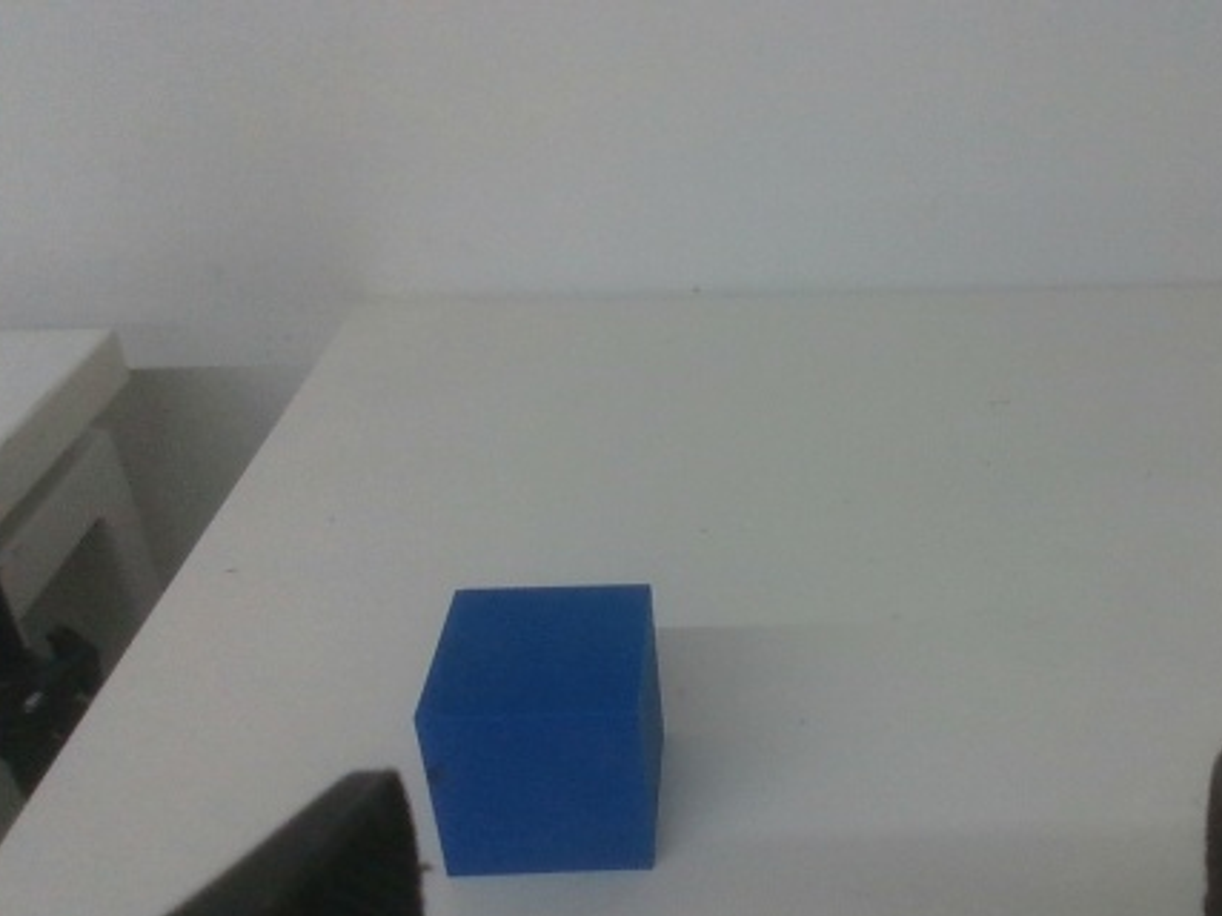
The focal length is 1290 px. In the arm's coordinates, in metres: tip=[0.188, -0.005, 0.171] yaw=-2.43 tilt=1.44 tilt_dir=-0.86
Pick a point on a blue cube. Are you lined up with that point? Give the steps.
Blue cube: at (545, 728)
Going straight down, the gripper lands: below the image
Offset right in the image ≈ -0.059 m
Offset up in the image ≈ 0.149 m
Image right, in the arm's axes = (cos(yaw), sin(yaw)) = (cos(-2.43), sin(-2.43)) = (-0.757, -0.653)
Image up, in the arm's axes = (-sin(yaw), cos(yaw)) = (0.653, -0.757)
Move = offset right × image right + offset up × image up = -0.059 × (-0.757, -0.653) + 0.149 × (0.653, -0.757) = (0.142, -0.074) m
Goal = tip + move = (0.188, -0.005) + (0.142, -0.074) = (0.330, -0.079) m
Distance to move = √(0.142² + (-0.074)²) = 0.160 m
Lined up (within 0.02 m)? 0.160 ≥ 0.02, so no
